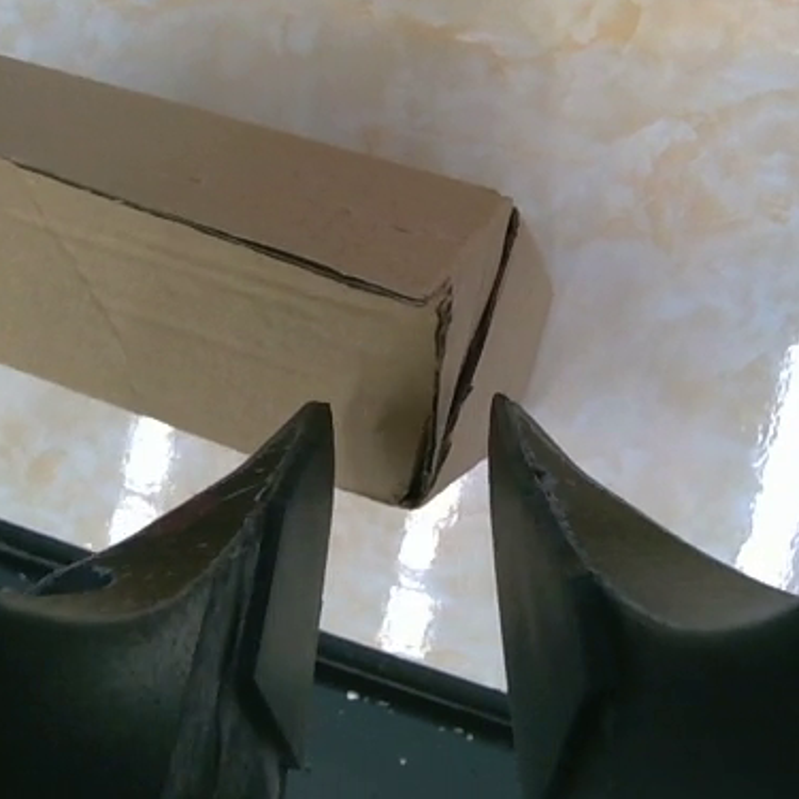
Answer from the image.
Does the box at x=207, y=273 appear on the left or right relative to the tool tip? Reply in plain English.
With respect to the fingers, the box at x=207, y=273 is located on the left.
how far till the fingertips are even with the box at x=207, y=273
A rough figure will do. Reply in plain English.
The approach-axis offset between the TCP and the box at x=207, y=273 is 3 cm.
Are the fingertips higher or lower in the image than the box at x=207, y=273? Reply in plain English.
In the image, the fingertips appear lower than the box at x=207, y=273.
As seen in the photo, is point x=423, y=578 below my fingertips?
Yes.
